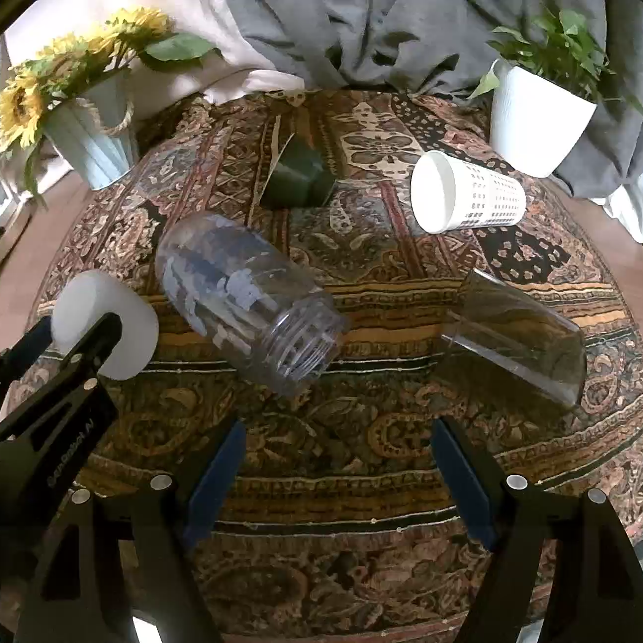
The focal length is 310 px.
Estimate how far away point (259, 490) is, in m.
0.157
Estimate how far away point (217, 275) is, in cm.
14.3
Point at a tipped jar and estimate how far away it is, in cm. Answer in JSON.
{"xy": [246, 302], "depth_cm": 13.8}
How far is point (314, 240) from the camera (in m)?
0.242
